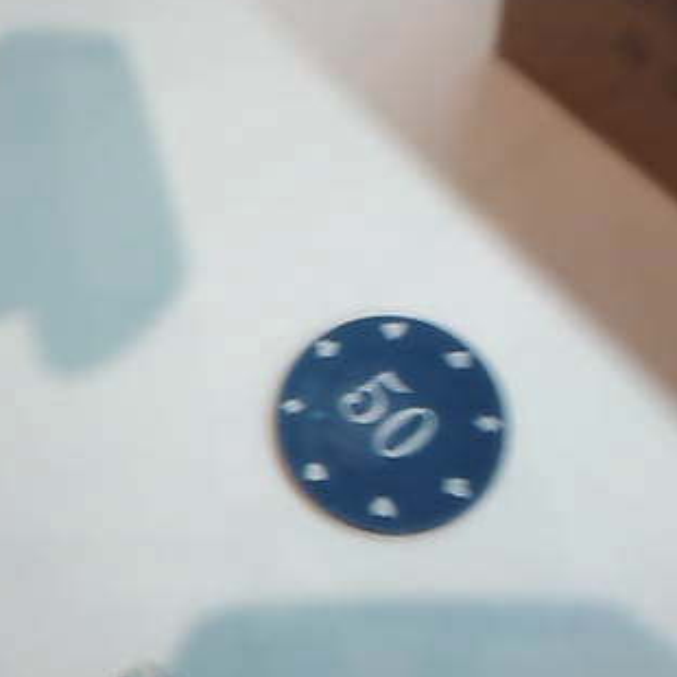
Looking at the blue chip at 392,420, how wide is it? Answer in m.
Approximately 0.038 m
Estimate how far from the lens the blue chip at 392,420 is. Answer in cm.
Approximately 16.7 cm
